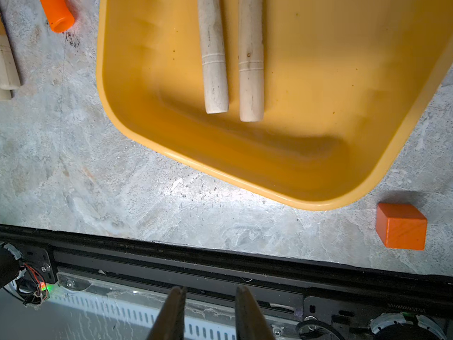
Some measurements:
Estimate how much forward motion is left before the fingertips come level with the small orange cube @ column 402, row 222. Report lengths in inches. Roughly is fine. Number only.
4
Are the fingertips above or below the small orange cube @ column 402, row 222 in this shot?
below
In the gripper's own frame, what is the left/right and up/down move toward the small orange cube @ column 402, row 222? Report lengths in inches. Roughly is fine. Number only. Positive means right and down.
(7, 2)
